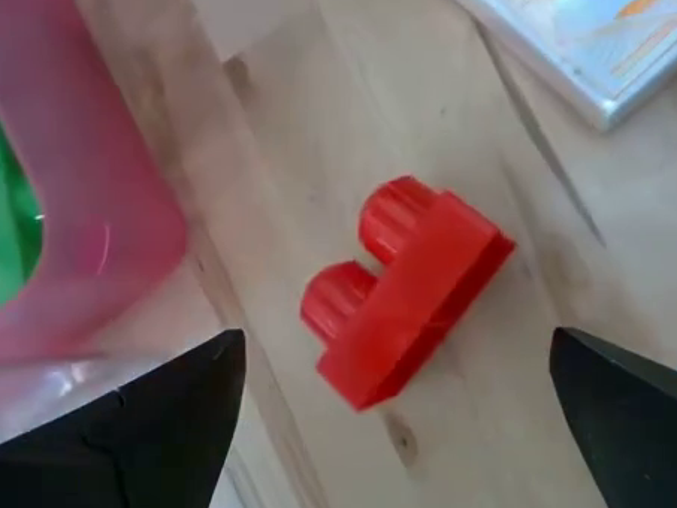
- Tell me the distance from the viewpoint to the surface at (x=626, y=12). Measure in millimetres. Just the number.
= 120
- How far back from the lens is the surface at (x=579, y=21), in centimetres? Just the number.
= 12.5
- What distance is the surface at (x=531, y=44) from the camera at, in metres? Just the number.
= 0.130
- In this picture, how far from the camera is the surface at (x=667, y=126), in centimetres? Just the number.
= 13.2
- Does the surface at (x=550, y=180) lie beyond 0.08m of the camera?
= Yes.
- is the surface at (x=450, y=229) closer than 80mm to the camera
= No.
